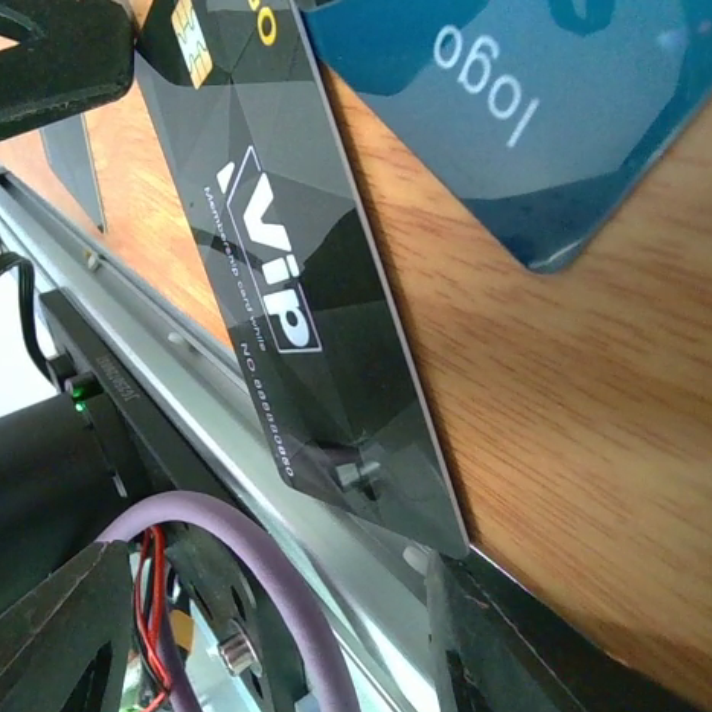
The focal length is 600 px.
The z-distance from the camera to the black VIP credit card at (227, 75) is 8.1 cm.
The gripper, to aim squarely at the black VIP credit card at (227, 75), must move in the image up.
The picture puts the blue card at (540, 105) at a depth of 4.4 cm.
